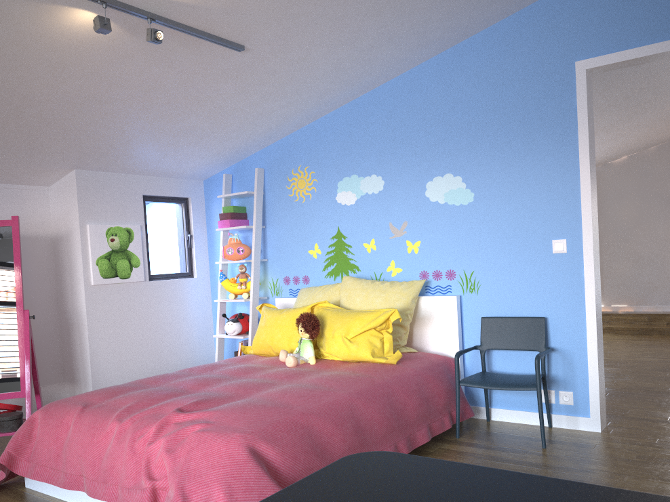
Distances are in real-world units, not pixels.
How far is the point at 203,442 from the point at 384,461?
151cm

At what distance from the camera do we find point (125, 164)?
4.47 metres

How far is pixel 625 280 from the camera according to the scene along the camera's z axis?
931cm

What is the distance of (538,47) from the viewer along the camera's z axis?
360 cm

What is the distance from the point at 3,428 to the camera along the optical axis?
355cm

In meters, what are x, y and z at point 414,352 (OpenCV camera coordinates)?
(0.51, 0.65, 3.83)

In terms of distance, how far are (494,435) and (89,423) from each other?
7.28 feet

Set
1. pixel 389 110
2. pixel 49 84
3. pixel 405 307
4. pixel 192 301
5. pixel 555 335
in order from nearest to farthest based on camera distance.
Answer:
pixel 49 84 < pixel 555 335 < pixel 405 307 < pixel 389 110 < pixel 192 301

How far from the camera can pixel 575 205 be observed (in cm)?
350

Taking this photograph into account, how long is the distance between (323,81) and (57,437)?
102 inches

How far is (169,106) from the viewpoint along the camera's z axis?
3.73 metres

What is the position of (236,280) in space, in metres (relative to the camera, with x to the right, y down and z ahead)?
(-0.79, 0.24, 4.79)

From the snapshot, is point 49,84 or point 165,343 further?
point 165,343

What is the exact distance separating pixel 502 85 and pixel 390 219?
1.12 metres

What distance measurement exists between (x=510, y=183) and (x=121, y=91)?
7.67 ft

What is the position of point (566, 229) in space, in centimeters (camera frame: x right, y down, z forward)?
(135, -12, 353)

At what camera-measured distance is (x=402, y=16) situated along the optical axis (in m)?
3.38

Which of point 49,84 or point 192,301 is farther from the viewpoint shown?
point 192,301

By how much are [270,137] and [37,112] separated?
5.74ft

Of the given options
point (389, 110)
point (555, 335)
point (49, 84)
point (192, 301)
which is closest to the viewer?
point (49, 84)

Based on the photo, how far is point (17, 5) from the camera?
2499 mm

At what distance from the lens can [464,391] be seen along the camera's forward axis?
3915 mm

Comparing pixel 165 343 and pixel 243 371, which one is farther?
pixel 165 343
